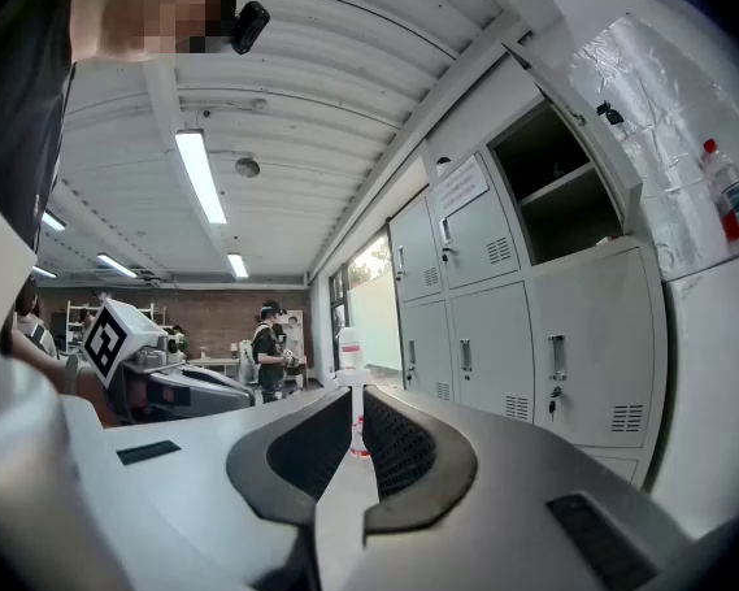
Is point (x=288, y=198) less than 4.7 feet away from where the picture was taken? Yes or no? no
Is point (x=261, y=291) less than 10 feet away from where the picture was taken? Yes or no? no
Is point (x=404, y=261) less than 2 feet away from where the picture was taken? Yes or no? no
